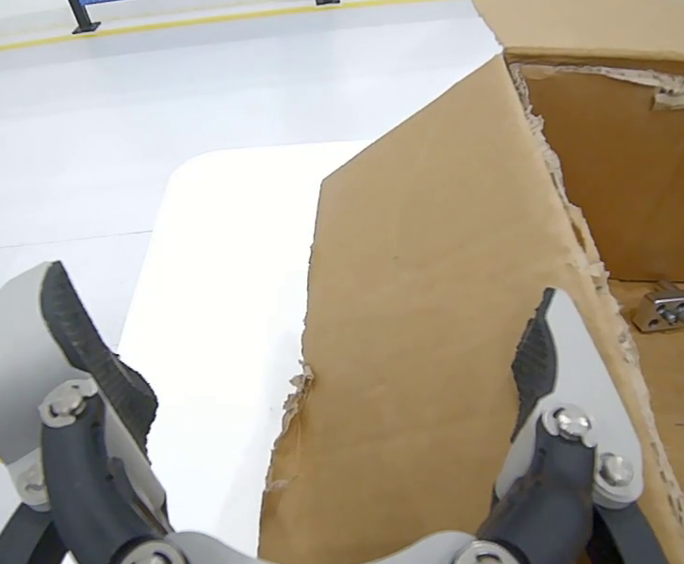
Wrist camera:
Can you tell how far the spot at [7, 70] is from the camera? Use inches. Approximately 88.3 inches
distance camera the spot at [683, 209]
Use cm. Approximately 28.0 centimeters
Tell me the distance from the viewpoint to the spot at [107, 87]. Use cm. Approximately 204.9 centimeters
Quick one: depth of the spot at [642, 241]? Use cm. Approximately 29.9 centimeters
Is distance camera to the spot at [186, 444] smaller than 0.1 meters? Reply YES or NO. NO
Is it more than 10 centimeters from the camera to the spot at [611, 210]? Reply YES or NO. YES
